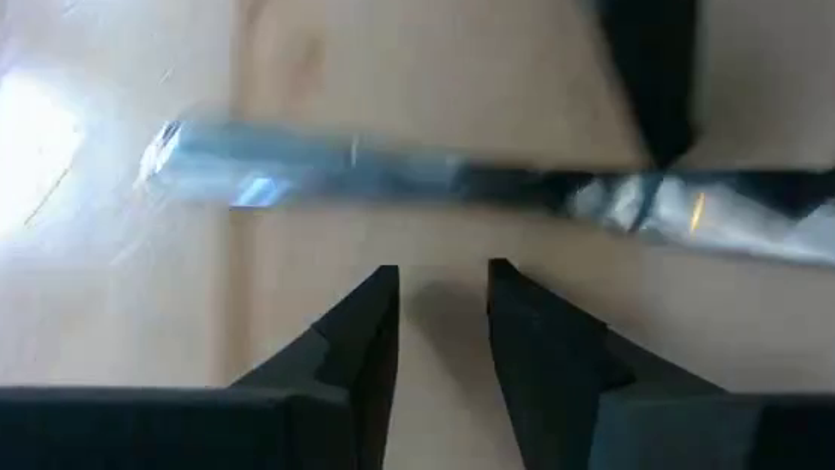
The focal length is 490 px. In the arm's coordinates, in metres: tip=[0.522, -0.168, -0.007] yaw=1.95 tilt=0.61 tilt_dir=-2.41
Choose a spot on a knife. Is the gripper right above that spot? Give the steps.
Knife: pixel (413, 184)
Spot straight below the gripper: (446, 288)
Offset right in the picture ~ -0.005 m
Offset up in the picture ~ 0.022 m
Picture right, in the arm's axes = (cos(yaw), sin(yaw)) = (cos(1.95), sin(1.95)) = (-0.370, 0.929)
Picture up, in the arm's axes = (-sin(yaw), cos(yaw)) = (-0.929, -0.370)
Move = offset right * picture right + offset up * picture up = -0.005 * (-0.370, 0.929) + 0.022 * (-0.929, -0.370) = (-0.019, -0.013) m
New position = tip + move = (0.522, -0.168) + (-0.019, -0.013) = (0.503, -0.181) m
Length of the move = sqrt((-0.019)**2 + (-0.013)**2) = 0.023 m
Lined up (within 0.02 m)? 0.023 >= 0.02, so no
